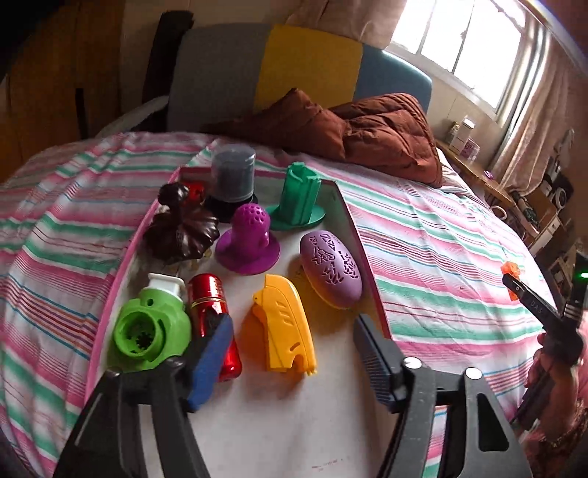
Query: Of the spot at pixel (x=200, y=170) and the spot at pixel (x=104, y=275), which sits deeper in the scene?
Result: spot at pixel (x=200, y=170)
Query: Of the spot at pixel (x=253, y=205) and the spot at pixel (x=465, y=307), which sits deeper in the scene?
Result: spot at pixel (x=465, y=307)
Query: Of the spot at pixel (x=350, y=196) and the spot at pixel (x=289, y=211), which sits deeper in the scene?
Result: spot at pixel (x=350, y=196)
Query: Next, the distance between the spot at pixel (x=200, y=170) and the spot at pixel (x=289, y=211). (Unit: m) Number only.
Result: 0.118
Query: Report the depth value at the spot at pixel (x=343, y=217). (Unit: m) Number only.
Result: 0.228
Query: I'm wondering how far the spot at pixel (x=343, y=217) is from the spot at pixel (x=350, y=196). (Unit: m) Number only.
Result: 0.094
